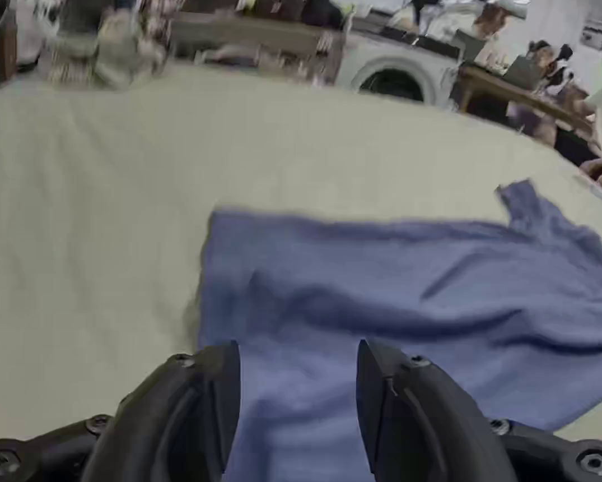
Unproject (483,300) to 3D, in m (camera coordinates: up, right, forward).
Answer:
(-0.061, 0.177, 0.277)

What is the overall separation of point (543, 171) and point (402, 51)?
0.881 metres

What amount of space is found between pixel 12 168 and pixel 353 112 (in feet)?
2.364

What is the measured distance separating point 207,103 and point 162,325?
517 millimetres

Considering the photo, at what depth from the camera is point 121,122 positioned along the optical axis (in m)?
0.443

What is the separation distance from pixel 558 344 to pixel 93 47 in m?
1.031

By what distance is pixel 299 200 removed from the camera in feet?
1.205

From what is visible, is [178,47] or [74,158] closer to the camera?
[74,158]

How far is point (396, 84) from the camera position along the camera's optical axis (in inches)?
53.66

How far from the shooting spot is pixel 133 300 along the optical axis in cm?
22.2

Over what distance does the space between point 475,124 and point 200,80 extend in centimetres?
92.7

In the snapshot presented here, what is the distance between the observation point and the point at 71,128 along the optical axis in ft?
1.301

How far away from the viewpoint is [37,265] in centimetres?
21.5

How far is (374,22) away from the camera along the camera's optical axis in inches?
45.95

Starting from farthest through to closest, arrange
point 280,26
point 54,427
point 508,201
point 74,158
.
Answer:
point 280,26, point 508,201, point 74,158, point 54,427

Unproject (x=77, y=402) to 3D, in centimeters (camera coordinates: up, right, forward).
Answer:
(-10.7, -14.0, 15.5)

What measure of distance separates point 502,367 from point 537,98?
176.8 centimetres

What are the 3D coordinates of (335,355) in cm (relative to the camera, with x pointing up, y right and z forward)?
(-8.2, 2.4, 22.0)

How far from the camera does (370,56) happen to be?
4.131ft

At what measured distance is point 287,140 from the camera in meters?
0.502

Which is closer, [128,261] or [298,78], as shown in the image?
[128,261]

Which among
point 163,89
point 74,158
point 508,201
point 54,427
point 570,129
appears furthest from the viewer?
point 570,129

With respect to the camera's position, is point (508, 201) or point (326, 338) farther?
point (508, 201)
